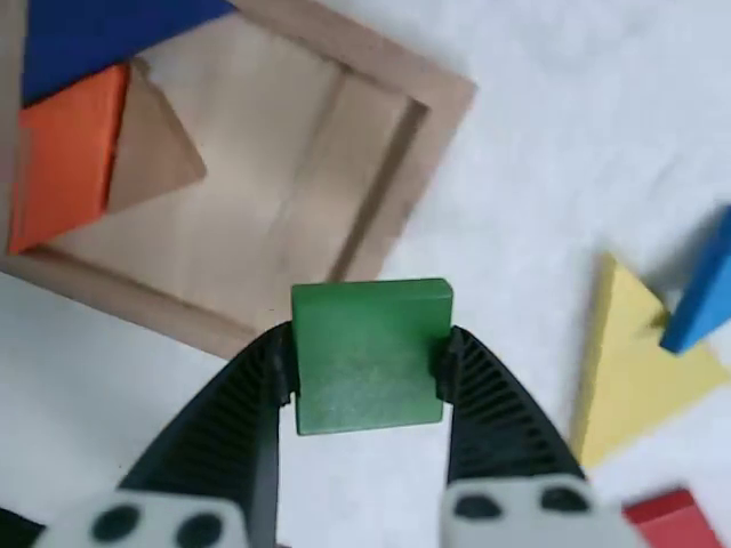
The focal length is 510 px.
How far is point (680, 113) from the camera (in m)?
0.144
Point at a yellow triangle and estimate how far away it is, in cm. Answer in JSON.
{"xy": [635, 383], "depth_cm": 18.5}
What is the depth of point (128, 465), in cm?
22.7
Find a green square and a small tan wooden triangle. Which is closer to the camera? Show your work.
Green square: pixel (369, 337), depth ≈ 12.3 cm
Small tan wooden triangle: pixel (158, 160), depth ≈ 15.7 cm
Depths: 12.3 < 15.7
Closer to the camera: green square
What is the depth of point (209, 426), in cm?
9.4
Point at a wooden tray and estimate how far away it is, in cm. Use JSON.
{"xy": [321, 126], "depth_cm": 14.9}
